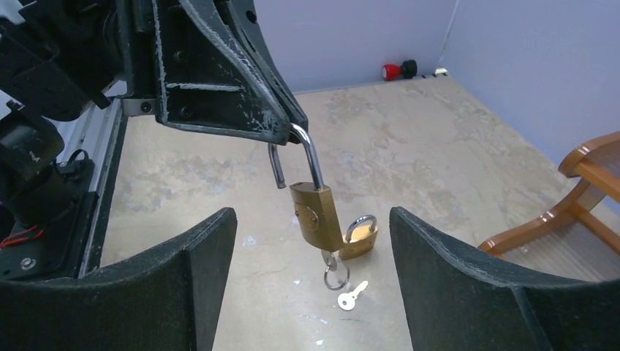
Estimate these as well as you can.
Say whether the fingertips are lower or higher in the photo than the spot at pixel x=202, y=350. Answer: Higher
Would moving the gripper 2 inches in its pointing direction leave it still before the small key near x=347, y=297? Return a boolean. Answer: False
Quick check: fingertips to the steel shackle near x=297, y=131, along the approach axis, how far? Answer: 30 millimeters
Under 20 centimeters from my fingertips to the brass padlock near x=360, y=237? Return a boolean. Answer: False
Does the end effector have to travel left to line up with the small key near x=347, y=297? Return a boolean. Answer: False
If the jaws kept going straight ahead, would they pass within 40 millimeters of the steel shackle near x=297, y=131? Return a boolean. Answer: True
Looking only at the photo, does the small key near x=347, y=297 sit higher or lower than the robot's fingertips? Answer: Lower
